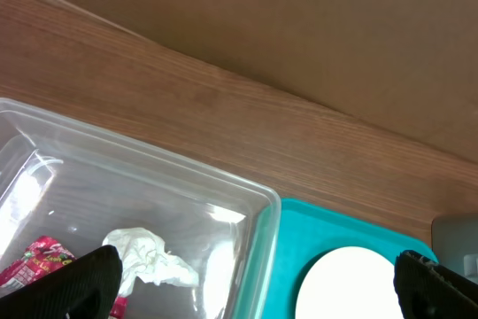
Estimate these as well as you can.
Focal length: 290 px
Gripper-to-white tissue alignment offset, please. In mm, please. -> Left by 112 mm; down by 175 mm.
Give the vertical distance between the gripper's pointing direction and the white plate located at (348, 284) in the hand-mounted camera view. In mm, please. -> Down by 270 mm.
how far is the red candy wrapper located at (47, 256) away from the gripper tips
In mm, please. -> 315 mm.
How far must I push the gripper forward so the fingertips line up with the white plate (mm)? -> 221 mm.
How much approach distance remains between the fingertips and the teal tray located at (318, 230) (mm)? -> 270 mm.
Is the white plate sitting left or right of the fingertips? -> Right.
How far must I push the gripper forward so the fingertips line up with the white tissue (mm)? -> 163 mm.
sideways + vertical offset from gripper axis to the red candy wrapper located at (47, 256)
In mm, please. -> Left by 226 mm; down by 154 mm.
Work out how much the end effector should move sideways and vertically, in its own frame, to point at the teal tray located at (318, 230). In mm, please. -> Right by 88 mm; down by 212 mm.
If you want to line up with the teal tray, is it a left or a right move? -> Right.
